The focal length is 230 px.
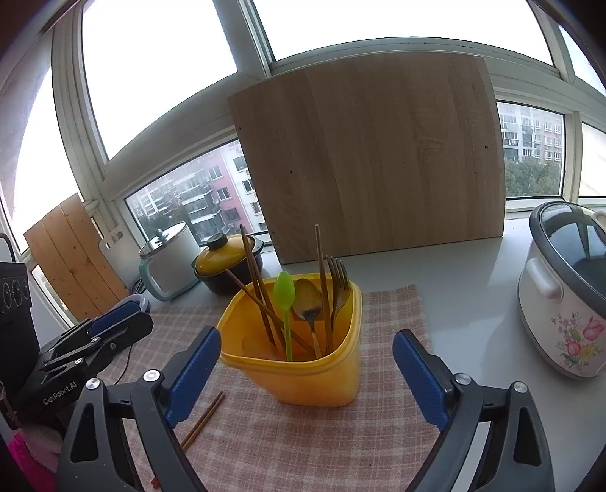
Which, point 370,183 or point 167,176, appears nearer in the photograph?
point 370,183

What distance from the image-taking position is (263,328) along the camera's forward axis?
29.3cm

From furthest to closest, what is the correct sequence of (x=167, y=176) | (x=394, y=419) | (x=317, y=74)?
1. (x=167, y=176)
2. (x=317, y=74)
3. (x=394, y=419)

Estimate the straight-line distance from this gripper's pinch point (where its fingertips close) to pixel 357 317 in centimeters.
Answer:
7.9

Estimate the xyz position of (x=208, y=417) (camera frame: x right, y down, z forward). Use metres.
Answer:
(-0.146, 0.233, 0.274)

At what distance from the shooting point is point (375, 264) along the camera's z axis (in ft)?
1.524

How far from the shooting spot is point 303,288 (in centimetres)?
26.3

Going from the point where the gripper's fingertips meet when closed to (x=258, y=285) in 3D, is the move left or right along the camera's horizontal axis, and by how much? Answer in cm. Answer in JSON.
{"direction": "left", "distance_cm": 5.6}

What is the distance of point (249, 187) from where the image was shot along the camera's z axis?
0.613 m

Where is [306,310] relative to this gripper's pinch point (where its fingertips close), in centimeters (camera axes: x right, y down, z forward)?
(0.1, 1.8, 13.5)

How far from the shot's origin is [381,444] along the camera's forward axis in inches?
7.71

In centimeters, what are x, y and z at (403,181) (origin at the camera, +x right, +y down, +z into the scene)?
(19.2, -15.8, 40.5)

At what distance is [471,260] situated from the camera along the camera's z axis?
14.98 inches

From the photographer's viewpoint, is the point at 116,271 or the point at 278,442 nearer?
the point at 278,442

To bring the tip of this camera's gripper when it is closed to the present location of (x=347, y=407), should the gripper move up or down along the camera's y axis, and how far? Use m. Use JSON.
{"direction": "down", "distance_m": 0.146}

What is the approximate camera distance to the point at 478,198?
0.376 metres

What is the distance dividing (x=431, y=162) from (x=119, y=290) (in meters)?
1.009

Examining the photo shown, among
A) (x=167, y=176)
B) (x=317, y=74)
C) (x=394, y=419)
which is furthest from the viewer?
(x=167, y=176)

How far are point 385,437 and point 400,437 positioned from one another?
1.8 centimetres

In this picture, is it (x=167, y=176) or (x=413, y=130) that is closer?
(x=413, y=130)

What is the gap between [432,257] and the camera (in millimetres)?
426

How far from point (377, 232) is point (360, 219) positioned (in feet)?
0.151

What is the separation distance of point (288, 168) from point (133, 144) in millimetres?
515

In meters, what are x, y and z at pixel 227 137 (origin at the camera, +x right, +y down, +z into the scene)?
(-0.189, -0.305, 0.486)

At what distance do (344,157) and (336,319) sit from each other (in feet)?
1.013

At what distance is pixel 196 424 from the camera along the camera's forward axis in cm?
26.4

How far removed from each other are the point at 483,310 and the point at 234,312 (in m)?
0.369
